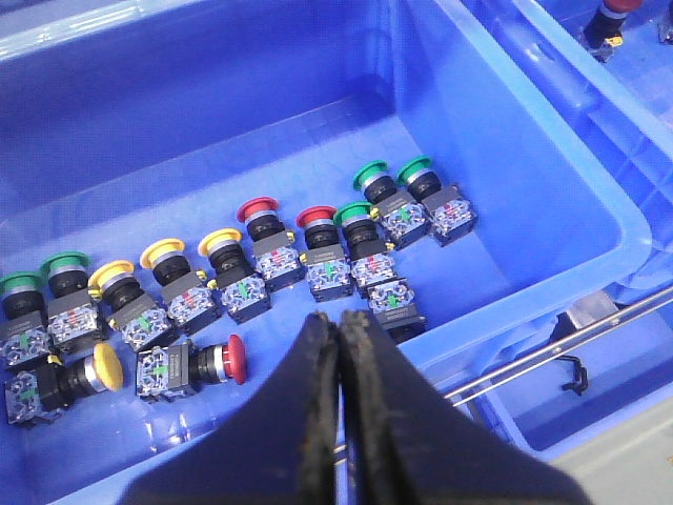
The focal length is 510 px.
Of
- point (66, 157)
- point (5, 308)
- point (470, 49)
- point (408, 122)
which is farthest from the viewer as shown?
point (408, 122)

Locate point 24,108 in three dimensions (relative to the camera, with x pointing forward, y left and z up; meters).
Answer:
(0.402, 0.242, 0.093)

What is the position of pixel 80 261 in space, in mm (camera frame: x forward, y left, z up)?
(439, 217, -27)

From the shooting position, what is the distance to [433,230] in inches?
17.56

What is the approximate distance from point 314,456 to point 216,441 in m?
0.013

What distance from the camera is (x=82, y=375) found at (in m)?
0.382

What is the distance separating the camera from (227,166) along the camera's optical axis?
50.9cm

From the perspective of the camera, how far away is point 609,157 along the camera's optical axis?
0.344m

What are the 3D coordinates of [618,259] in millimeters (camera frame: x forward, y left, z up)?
(272, -147, -16)

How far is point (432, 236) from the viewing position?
0.453 metres

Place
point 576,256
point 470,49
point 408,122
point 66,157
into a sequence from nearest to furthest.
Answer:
1. point 576,256
2. point 470,49
3. point 66,157
4. point 408,122

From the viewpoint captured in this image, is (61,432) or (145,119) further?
(145,119)

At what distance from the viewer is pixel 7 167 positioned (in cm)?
44.0

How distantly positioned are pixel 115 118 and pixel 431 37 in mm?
272

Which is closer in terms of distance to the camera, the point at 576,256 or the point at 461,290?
the point at 576,256

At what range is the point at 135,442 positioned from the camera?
15.18 inches

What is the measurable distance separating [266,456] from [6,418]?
40.2 centimetres

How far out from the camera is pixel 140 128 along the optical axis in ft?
1.524

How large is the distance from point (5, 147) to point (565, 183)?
1.390ft

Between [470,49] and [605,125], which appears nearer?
[605,125]

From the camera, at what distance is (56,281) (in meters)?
0.421

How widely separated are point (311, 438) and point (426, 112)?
0.425 meters

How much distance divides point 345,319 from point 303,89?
427 mm
